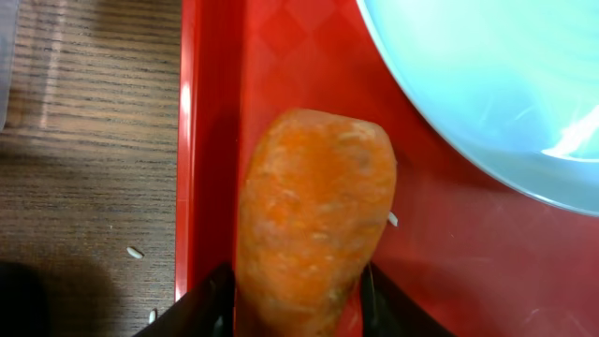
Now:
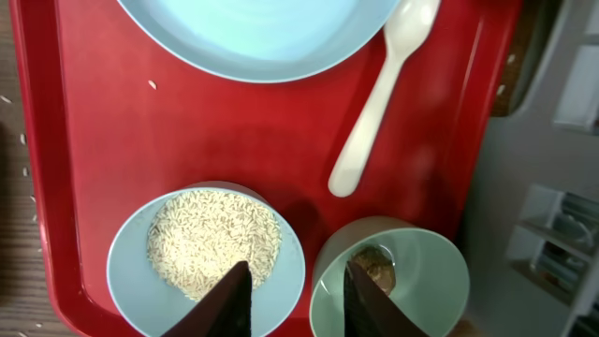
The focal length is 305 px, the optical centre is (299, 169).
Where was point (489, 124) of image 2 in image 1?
out of view
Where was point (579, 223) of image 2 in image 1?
out of view
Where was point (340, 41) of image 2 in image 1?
out of view
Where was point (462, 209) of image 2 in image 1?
out of view
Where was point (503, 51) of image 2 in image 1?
out of view
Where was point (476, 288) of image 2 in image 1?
out of view
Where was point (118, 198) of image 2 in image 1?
out of view
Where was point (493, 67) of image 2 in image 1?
out of view
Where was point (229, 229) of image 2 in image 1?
out of view
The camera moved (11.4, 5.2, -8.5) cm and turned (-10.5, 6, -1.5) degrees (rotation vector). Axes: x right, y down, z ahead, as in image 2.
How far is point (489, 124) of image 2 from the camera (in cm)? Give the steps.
In image 1: out of view, so can't triangulate
Depth by eye ≈ 22.7 cm
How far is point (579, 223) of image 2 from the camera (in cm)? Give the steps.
In image 1: out of view, so can't triangulate
Depth by eye ≈ 17.1 cm
